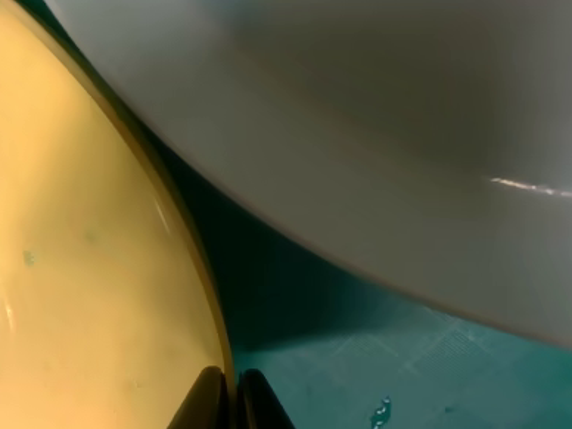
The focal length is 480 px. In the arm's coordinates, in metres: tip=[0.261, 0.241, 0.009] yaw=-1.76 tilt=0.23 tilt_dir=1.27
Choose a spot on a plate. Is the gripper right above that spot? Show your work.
Plate: at (435, 108)
Where the gripper would land: (244, 348)
Error right in the picture: about 0.031 m
Error up in the picture: about 0.056 m
Picture right, in the arm's axes = (cos(yaw), sin(yaw)) = (cos(-1.76), sin(-1.76)) = (-0.188, -0.982)
Picture up, in the arm's axes = (-sin(yaw), cos(yaw)) = (0.982, -0.188)
Move = error right * picture right + error up * picture up = 0.031 * (-0.188, -0.982) + 0.056 * (0.982, -0.188) = (0.049, -0.041) m
New position = tip + move = (0.261, 0.241) + (0.049, -0.041) = (0.310, 0.200) m
Length of the move = sqrt(0.049^2 + (-0.041)^2) = 0.064 m
Lined up (within 0.02 m)? 0.064 >= 0.02, so no
